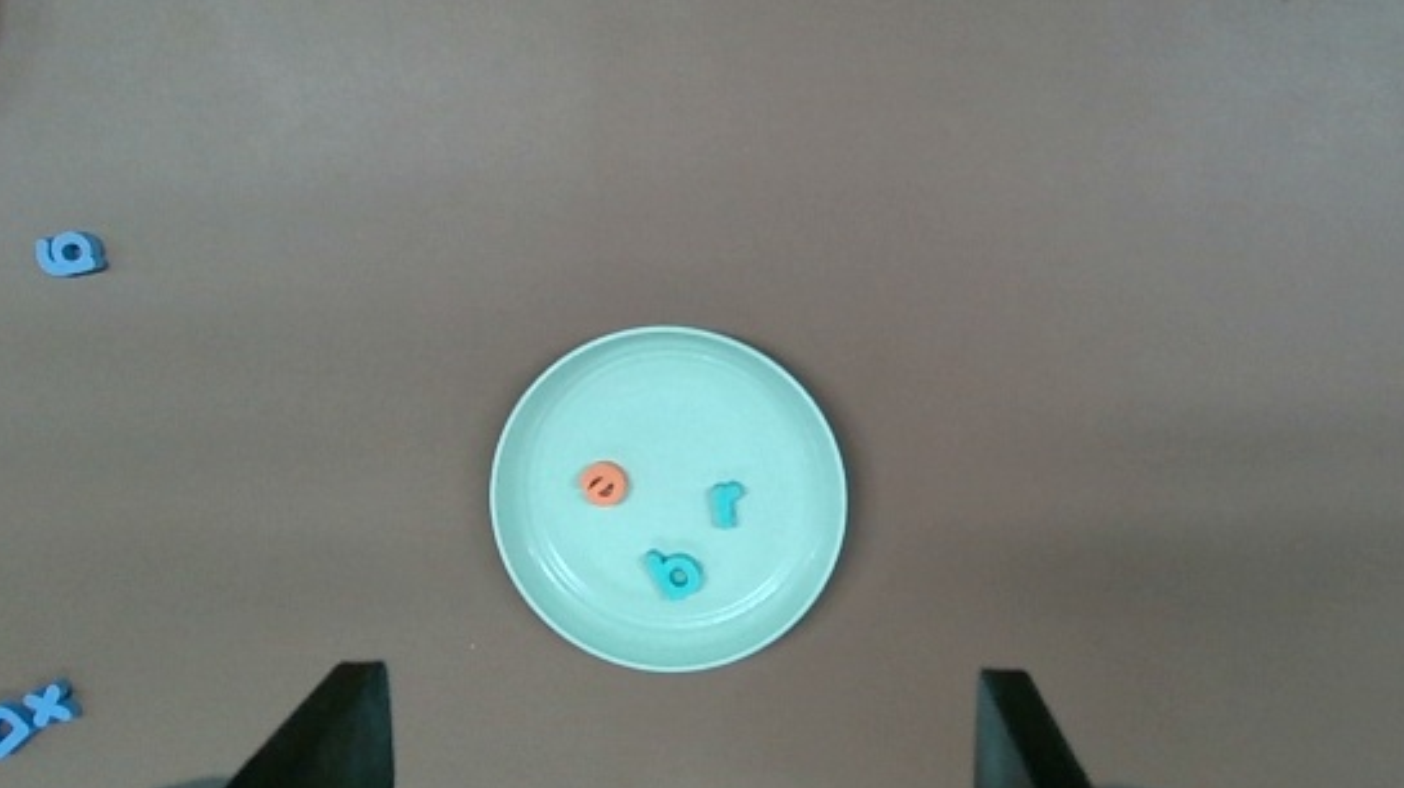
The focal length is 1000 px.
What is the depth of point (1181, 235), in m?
0.55
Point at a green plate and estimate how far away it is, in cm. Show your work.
Pixel: (658, 588)
Endpoints: (493, 499), (846, 499)
Span in pixels = 846 - 493 = 353 px
Actual span: about 19.7 cm
Depth = focal length * actual span / span in pixels = 1000 * 19.7 / 353 = 55.8 cm
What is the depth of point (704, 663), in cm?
56.4
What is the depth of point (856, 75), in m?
0.54
